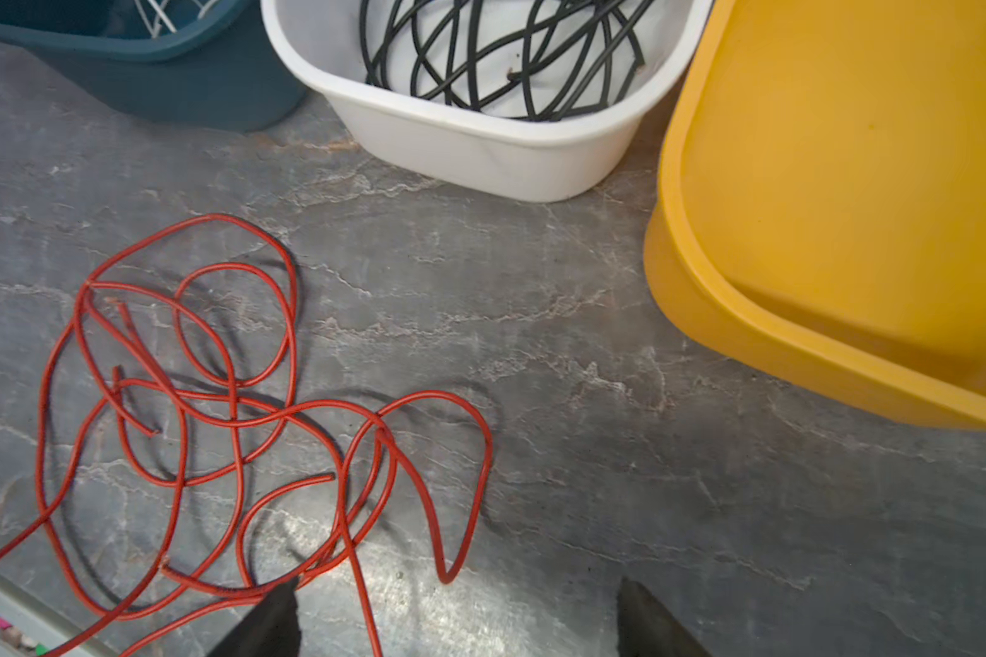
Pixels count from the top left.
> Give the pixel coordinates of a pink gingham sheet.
This image doesn't seem to have a pink gingham sheet in it.
